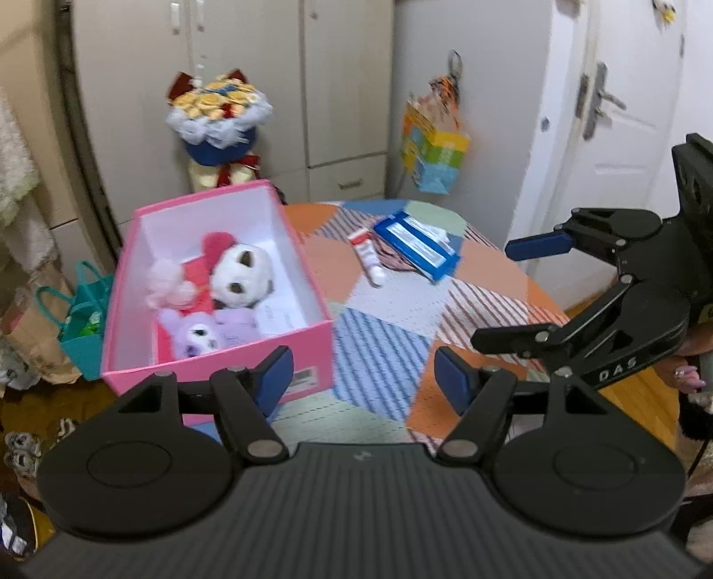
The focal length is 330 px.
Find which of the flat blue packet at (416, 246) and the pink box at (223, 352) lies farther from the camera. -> Of the flat blue packet at (416, 246) and the pink box at (223, 352), the one sitting further away is the flat blue packet.
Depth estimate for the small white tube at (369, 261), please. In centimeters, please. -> From the viewpoint of this photo, the small white tube at (369, 261) is 46.1 centimeters away.
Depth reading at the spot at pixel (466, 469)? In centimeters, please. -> The distance between the lens and the spot at pixel (466, 469) is 5.4 centimeters.
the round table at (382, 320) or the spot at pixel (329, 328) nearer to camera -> Between the round table at (382, 320) and the spot at pixel (329, 328), the one closer to the camera is the spot at pixel (329, 328).
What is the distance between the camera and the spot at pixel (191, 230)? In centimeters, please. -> In this image, the depth of the spot at pixel (191, 230) is roughly 44.5 centimeters.
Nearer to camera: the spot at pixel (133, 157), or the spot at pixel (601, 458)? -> From the camera's viewpoint, the closer of the spot at pixel (133, 157) and the spot at pixel (601, 458) is the spot at pixel (601, 458).
